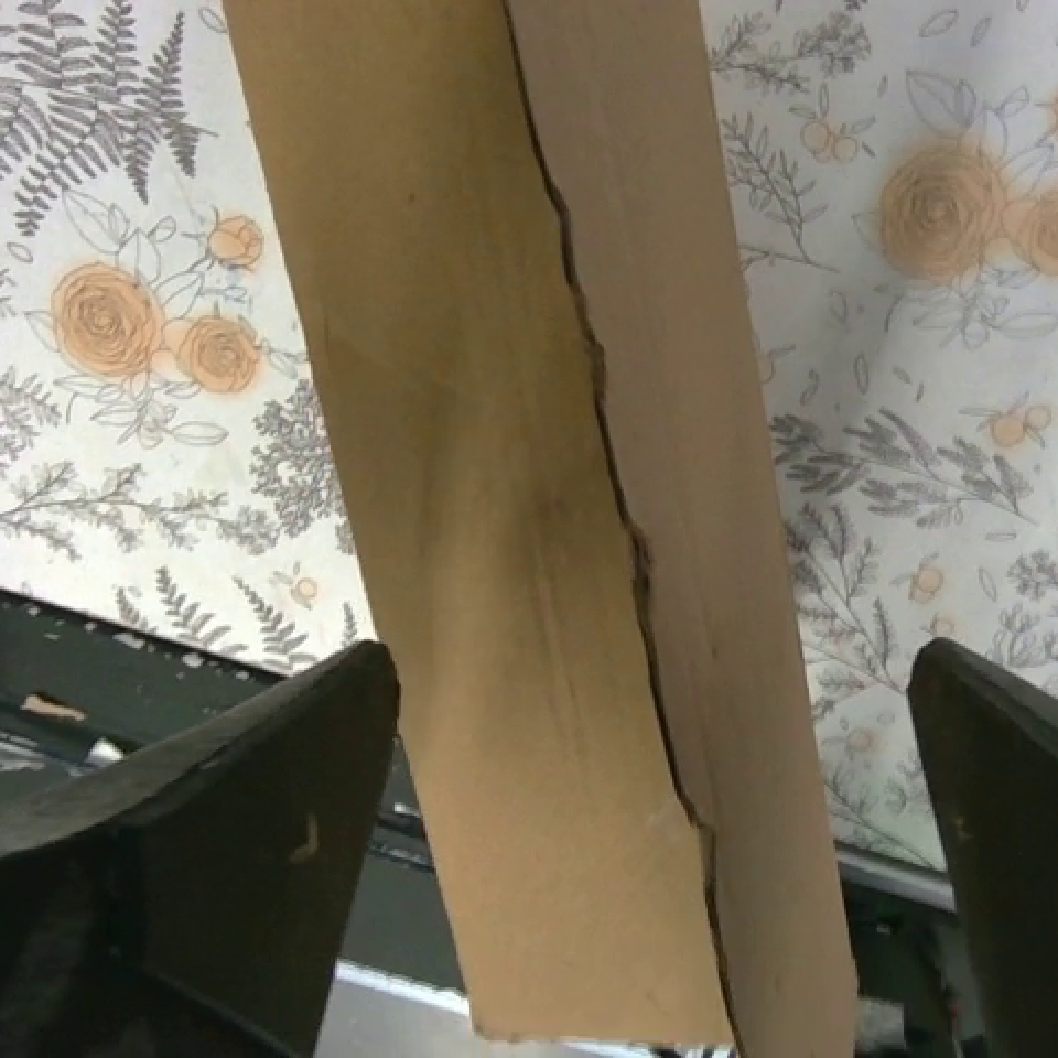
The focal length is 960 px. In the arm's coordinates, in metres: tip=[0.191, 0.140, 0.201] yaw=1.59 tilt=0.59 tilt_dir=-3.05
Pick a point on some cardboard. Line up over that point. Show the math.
Cardboard: at (567, 545)
Going straight down, the gripper lands at: (653, 650)
Error right in the image ≈ -0.014 m
Error up in the image ≈ 0.015 m
Image right, in the arm's axes = (cos(yaw), sin(yaw)) = (cos(1.59), sin(1.59)) = (-0.019, 1.000)
Image up, in the arm's axes = (-sin(yaw), cos(yaw)) = (-1.000, -0.019)
Move = error right * image right + error up * image up = -0.014 * (-0.019, 1.000) + 0.015 * (-1.000, -0.019) = (-0.015, -0.014) m
Target = tip + move = (0.191, 0.140) + (-0.015, -0.014) = (0.176, 0.126) m
Distance to move = sqrt((-0.015)^2 + (-0.014)^2) = 0.021 m
Lined up already (within 0.02 m)? 0.021 >= 0.02, so no
